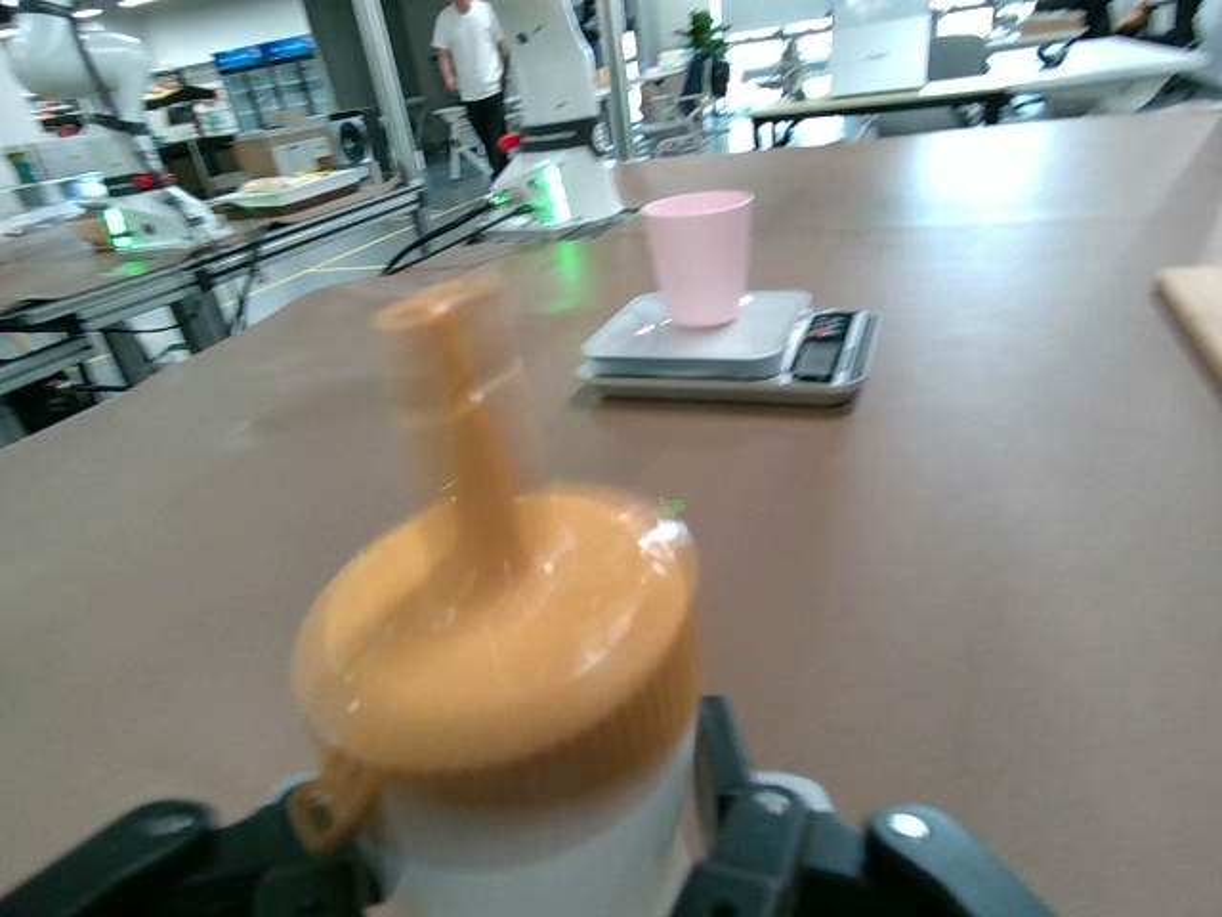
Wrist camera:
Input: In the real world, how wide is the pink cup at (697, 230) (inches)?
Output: Just about 2.6 inches.
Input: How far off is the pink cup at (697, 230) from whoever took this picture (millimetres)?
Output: The depth is 489 millimetres.
